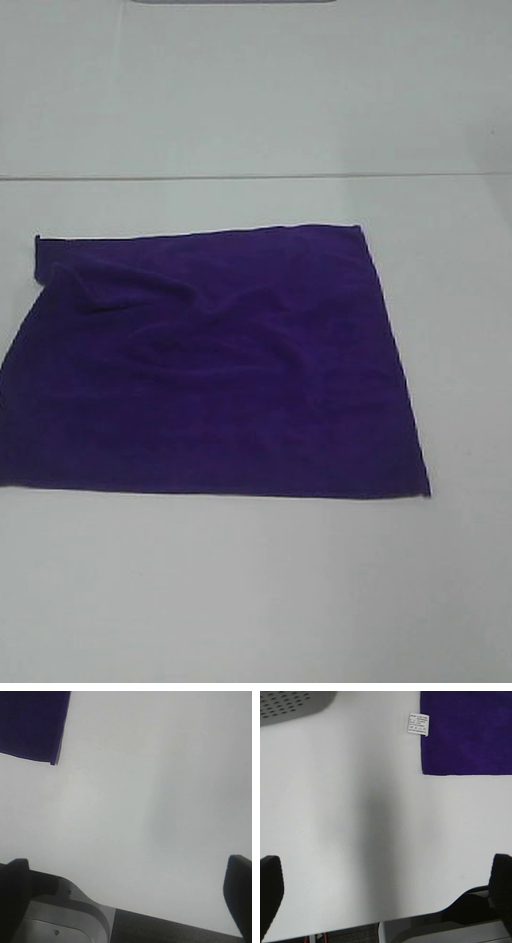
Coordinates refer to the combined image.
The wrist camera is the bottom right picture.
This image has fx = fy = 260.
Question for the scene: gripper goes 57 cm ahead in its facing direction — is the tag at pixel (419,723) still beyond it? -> nope
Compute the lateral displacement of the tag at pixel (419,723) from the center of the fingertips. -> 0.047 m to the right
